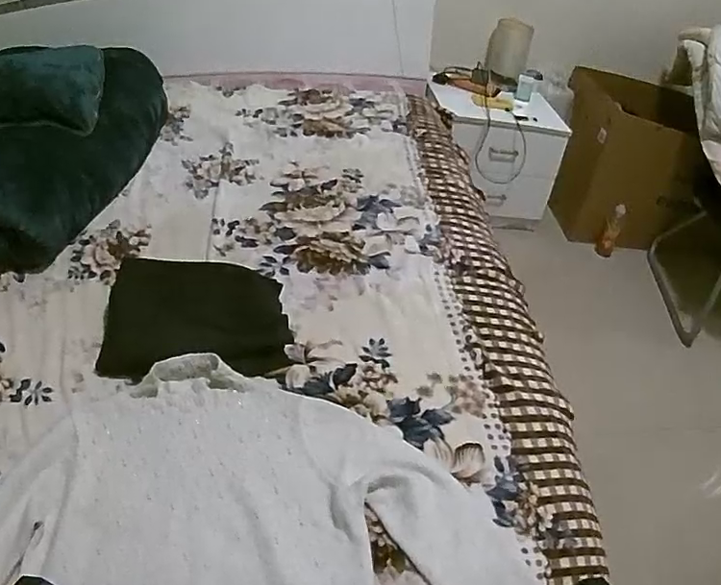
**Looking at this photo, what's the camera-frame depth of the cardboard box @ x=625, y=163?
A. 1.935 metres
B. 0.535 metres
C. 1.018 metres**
A

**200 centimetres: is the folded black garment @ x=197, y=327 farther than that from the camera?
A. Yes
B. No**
B

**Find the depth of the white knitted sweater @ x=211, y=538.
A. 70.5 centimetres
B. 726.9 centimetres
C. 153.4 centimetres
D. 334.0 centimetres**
A

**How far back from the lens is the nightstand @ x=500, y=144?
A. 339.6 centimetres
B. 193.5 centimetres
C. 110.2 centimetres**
B

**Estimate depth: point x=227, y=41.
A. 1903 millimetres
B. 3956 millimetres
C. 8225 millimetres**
A

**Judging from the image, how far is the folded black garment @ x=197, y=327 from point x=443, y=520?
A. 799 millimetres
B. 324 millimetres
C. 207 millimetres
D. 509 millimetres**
D

